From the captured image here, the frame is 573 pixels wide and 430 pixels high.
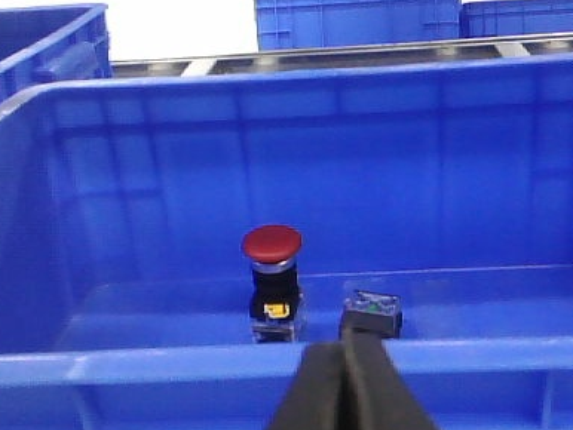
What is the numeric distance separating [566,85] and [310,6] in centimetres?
110.8

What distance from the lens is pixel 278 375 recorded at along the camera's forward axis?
0.711 ft

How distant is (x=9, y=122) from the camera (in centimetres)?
46.8

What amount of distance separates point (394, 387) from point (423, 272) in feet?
1.525

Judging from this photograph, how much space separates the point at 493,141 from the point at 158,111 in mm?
235

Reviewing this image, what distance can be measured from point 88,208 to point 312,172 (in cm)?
16.8

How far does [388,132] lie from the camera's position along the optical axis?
0.504 m

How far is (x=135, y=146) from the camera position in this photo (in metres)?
0.526

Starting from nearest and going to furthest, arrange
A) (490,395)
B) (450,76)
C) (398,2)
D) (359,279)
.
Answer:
(490,395)
(450,76)
(359,279)
(398,2)

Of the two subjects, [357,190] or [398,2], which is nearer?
[357,190]

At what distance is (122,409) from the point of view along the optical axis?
22.7cm

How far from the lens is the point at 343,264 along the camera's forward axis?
0.555 m

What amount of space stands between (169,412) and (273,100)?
1.014 feet

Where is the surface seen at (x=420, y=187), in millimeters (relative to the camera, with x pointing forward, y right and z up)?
(521, 97, 20)

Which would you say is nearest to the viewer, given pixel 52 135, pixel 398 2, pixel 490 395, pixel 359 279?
pixel 490 395

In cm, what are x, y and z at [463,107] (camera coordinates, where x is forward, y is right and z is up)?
(49.2, 12.1, 7.4)

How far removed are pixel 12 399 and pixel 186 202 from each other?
32.2cm

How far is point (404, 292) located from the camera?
531mm

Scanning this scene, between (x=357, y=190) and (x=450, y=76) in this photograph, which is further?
(x=357, y=190)

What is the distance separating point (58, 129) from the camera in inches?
20.51

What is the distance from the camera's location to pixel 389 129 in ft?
1.651

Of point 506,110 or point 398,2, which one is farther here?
point 398,2

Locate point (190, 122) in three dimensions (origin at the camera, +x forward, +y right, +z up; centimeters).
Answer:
(51.4, -6.7, 6.5)
